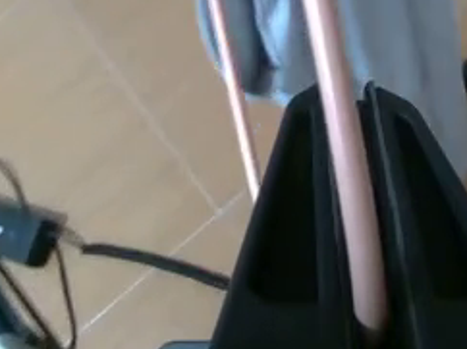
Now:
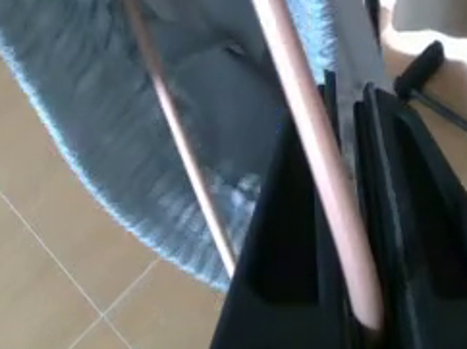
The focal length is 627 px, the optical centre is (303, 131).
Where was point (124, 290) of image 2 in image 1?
[240, 191]
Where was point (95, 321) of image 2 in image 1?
[212, 216]
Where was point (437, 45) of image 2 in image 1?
out of view
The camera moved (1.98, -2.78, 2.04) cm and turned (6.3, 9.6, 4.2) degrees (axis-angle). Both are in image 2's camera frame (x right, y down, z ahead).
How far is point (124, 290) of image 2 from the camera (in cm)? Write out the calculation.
In image 1: (240, 191)
Lens distortion: small
Corrected for the turn = (240, 191) rotated by (-6.3, -9.6, -4.2) degrees = (136, 273)
Disparity in y = 273 − 290 = -17 px
Pixels from centre = 273 − 131 = 142 px
Depth = (focal length × move down − pixels from centre × move ahead) / disparity = (627 × (-2.78) − 142 × 2.04) / (-17) = (-1743.06 − 289.68) / (-17) = -2032.74 / (-17) = 119.6 cm
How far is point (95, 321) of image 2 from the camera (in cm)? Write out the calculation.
In image 1: (212, 216)
Lens distortion: small
Corrected for the turn = (212, 216) rotated by (-6.3, -9.6, -4.2) degrees = (107, 303)
Disparity in y = 303 − 321 = -18 px
Pixels from centre = 303 − 131 = 172 px
Depth = (focal length × move down − pixels from centre × move ahead) / disparity = (627 × (-2.78) − 172 × 2.04) / (-18) = (-1743.06 − 350.88) / (-18) = -2093.94 / (-18) = 116.3 cm
